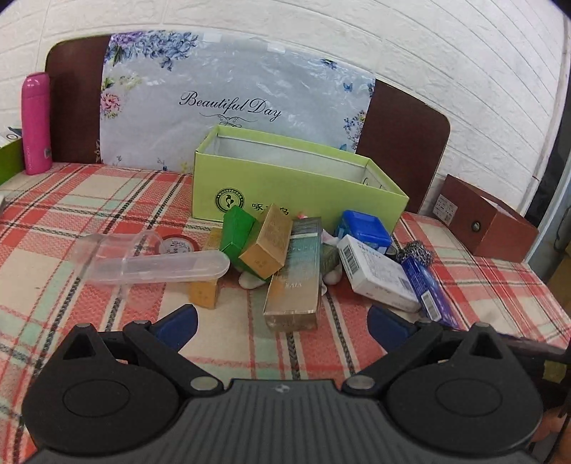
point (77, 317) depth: 16.9cm
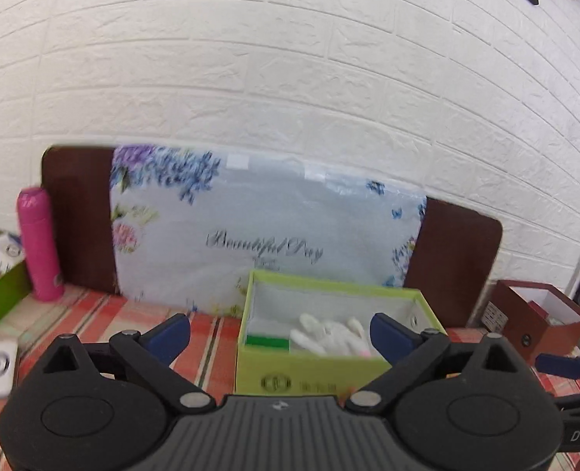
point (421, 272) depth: 46.5cm
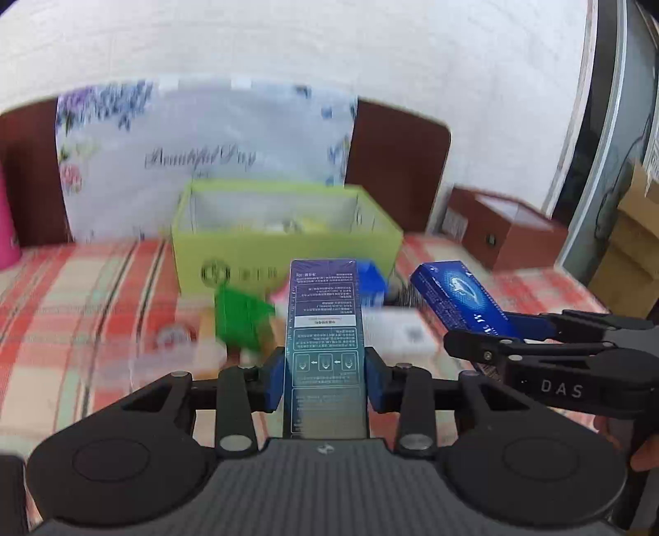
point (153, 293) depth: 33.8cm
